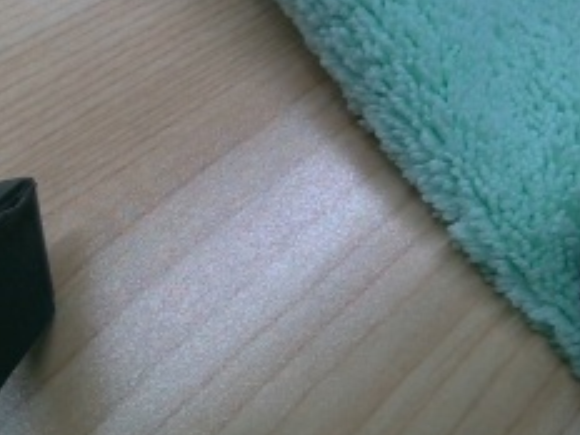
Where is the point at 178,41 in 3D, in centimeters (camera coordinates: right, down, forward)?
(-2.4, -3.8, 11.7)

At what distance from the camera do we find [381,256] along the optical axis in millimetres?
100

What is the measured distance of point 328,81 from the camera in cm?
11.2

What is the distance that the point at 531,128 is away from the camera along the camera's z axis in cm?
9.7

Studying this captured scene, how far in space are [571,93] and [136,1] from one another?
0.09 metres

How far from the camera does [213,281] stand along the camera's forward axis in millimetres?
97

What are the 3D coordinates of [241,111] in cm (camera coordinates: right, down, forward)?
(-1.0, -2.2, 11.0)

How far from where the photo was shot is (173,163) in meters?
0.10

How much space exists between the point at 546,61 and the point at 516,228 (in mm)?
36

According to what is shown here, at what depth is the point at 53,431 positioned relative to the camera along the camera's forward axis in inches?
3.41

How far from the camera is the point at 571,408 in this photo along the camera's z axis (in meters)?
0.09

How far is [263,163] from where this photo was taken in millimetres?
106

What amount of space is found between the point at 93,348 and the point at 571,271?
0.261 ft

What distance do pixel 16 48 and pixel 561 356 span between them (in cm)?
12.2

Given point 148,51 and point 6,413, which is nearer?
point 6,413

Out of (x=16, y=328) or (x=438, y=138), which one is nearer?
(x=16, y=328)

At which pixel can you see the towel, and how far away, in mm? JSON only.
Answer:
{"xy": [563, 31], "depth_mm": 106}

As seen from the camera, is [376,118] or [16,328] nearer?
[16,328]
